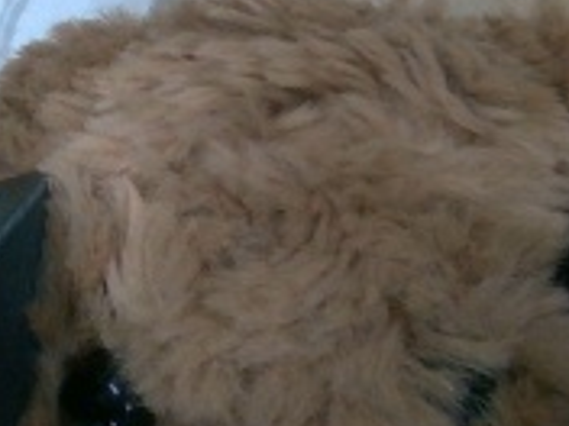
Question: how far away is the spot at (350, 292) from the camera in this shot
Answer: Roughly 8.4 centimeters.

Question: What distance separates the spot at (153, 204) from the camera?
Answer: Roughly 8.6 centimeters.

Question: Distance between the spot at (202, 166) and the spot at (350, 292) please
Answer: Looks like 2.4 centimeters.

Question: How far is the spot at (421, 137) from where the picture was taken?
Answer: Depth: 8.9 centimeters.

